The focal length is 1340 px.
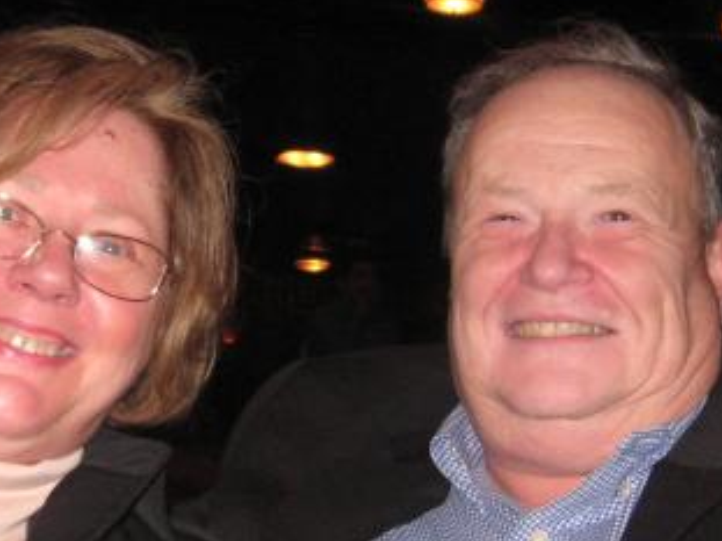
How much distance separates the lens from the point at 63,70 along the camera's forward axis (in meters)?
1.87

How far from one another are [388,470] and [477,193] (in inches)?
16.7

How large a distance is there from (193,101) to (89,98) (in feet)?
0.63

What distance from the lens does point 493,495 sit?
189cm

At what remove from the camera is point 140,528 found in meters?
1.78

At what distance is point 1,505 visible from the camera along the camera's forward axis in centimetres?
172

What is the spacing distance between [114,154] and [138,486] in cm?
46

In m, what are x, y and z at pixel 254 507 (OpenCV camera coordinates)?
(-0.15, 0.34, 1.92)

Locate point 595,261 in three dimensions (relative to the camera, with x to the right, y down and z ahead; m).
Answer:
(0.32, -0.01, 1.84)

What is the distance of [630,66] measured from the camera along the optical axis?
2003 millimetres

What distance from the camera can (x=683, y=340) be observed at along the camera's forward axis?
1.83m

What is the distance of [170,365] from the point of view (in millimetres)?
2079

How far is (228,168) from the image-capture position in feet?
6.76

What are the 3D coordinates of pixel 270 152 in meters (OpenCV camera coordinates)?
(-0.74, -0.96, 10.90)

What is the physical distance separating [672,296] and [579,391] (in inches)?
7.7

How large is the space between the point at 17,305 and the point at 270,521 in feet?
1.55

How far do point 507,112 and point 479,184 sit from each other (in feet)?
0.37

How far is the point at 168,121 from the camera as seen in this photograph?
6.40ft
